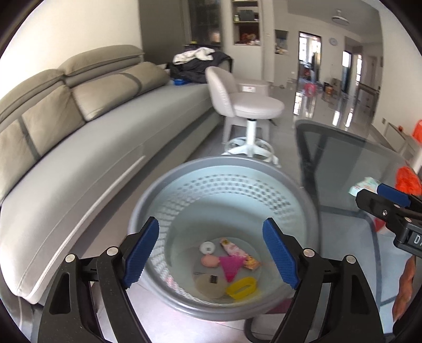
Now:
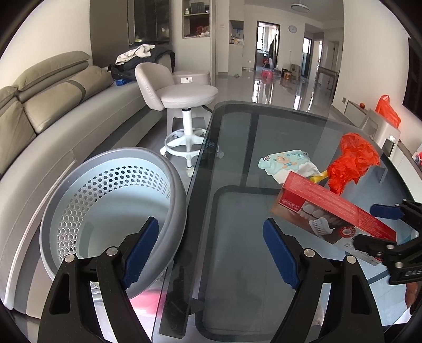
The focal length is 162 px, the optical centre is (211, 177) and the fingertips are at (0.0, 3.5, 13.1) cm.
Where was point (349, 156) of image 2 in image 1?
[403, 186]
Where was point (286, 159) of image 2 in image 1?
[369, 188]
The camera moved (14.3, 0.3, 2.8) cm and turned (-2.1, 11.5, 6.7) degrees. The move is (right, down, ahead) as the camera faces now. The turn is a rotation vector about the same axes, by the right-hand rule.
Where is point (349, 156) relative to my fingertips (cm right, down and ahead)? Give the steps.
In image 1: (403, 186)
Lens distortion: too large to triangulate
Depth by eye ≈ 20.8 cm
Right of the camera ≈ 24.5 cm
Down from the camera ≈ -3.6 cm
From the fingertips = (right, down, depth) - fingertips = (24.5, -3.6, 20.8) - (0.0, 3.5, 13.1) = (24.5, -7.1, 7.7) cm
Is that point where the fingertips would close? no
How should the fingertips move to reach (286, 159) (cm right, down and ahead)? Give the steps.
In image 1: (369, 188)
Lens distortion: too large to triangulate
Depth by eye ≈ 23.5 cm
Right of the camera ≈ 11.9 cm
Down from the camera ≈ -2.7 cm
From the fingertips = (right, down, depth) - fingertips = (11.9, -2.7, 23.5) - (0.0, 3.5, 13.1) = (11.9, -6.2, 10.4) cm
Is that point where the fingertips would close? no
